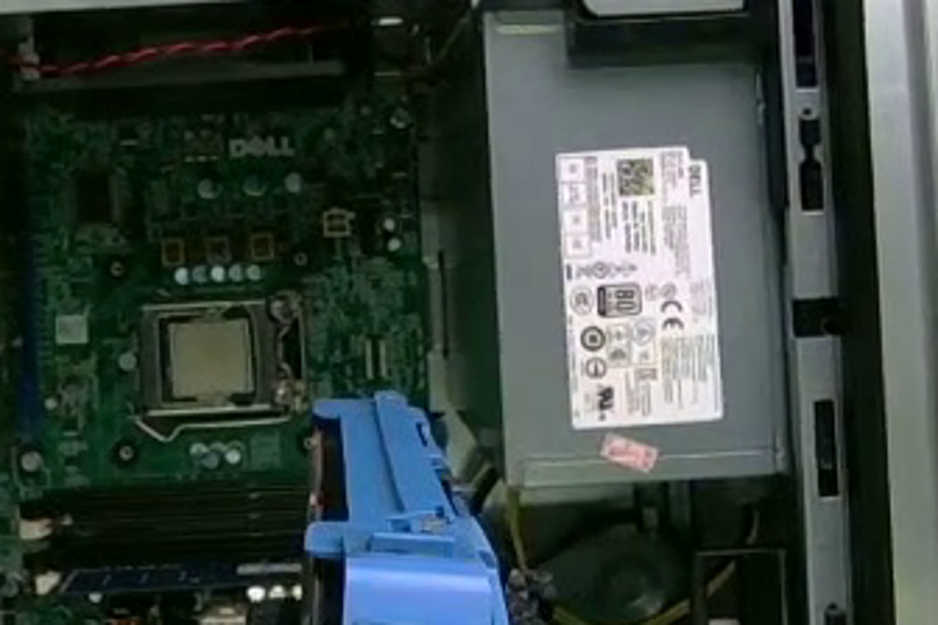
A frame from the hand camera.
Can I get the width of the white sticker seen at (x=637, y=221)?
In reality, the white sticker seen at (x=637, y=221) is 41 mm wide.

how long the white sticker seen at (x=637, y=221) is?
The object referred to as the white sticker seen at (x=637, y=221) is roughly 77 mm long.

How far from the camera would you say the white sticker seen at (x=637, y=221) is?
Along the camera's viewing axis, the white sticker seen at (x=637, y=221) is 309 mm out.

